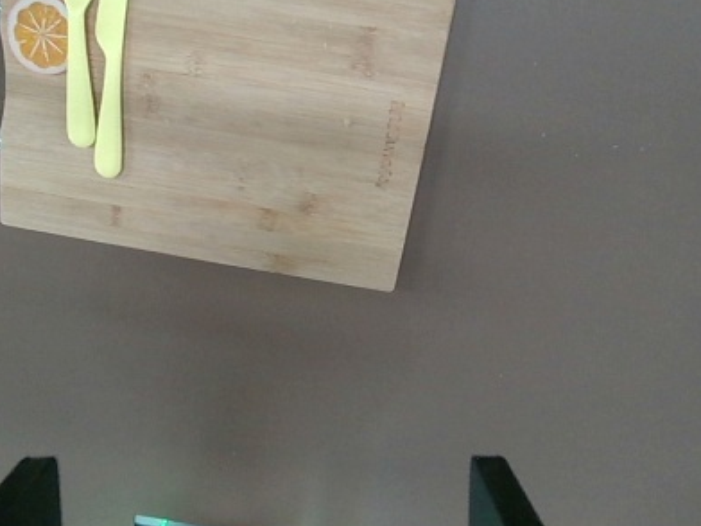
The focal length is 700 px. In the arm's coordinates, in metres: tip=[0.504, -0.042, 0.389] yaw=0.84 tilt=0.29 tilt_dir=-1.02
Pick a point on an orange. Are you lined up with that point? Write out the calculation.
Orange: pixel (36, 26)
Spot straight below the gripper: (338, 108)
Error right in the picture ≈ -0.222 m
Error up in the picture ≈ 0.065 m
Picture right, in the arm's axes = (cos(yaw), sin(yaw)) = (cos(0.84), sin(0.84)) = (0.667, 0.745)
Picture up, in the arm's axes = (-sin(yaw), cos(yaw)) = (-0.745, 0.667)
Move = error right * picture right + error up * picture up = -0.222 * (0.667, 0.745) + 0.065 * (-0.745, 0.667) = (-0.196, -0.122) m
Target = tip + move = (0.504, -0.042) + (-0.196, -0.122) = (0.308, -0.164) m
Distance to move = sqrt((-0.196)^2 + (-0.122)^2) = 0.231 m
Lined up (within 0.02 m)? 0.231 >= 0.02, so no
